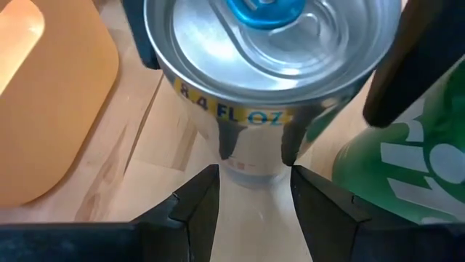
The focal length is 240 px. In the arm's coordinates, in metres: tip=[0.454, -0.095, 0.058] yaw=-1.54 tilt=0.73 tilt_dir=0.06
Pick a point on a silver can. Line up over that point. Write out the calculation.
Silver can: at (272, 65)
Going straight down, the gripper lands at: (256, 174)
Gap right in the image ≈ 0.001 m
Gap up in the image ≈ 0.014 m
Image right, in the arm's axes = (cos(yaw), sin(yaw)) = (cos(-1.54), sin(-1.54)) = (0.031, -1.000)
Image up, in the arm's axes = (-sin(yaw), cos(yaw)) = (1.000, 0.031)
Move = gap right · image right + gap up · image up = 0.001 · (0.031, -1.000) + 0.014 · (1.000, 0.031) = (0.014, -0.001) m
New position = tip + move = (0.454, -0.095) + (0.014, -0.001) = (0.468, -0.096) m
Distance to move = √(0.014² + (-0.001)²) = 0.014 m
Lined up to begin with (within 0.02 m)? 0.014 < 0.02, so yes
